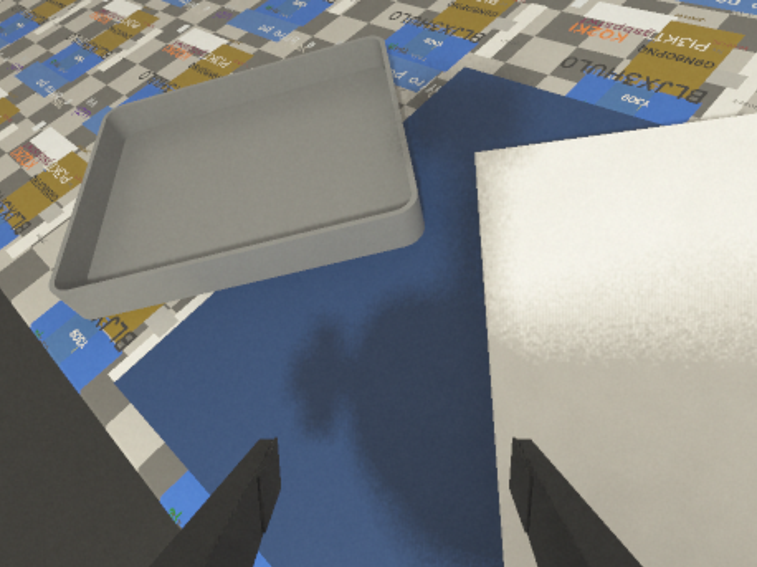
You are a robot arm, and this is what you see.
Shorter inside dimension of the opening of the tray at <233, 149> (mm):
169
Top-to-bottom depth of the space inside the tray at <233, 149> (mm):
21
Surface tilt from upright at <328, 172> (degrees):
90
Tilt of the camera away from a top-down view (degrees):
39
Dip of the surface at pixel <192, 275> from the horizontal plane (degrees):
90
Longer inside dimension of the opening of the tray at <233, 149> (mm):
202
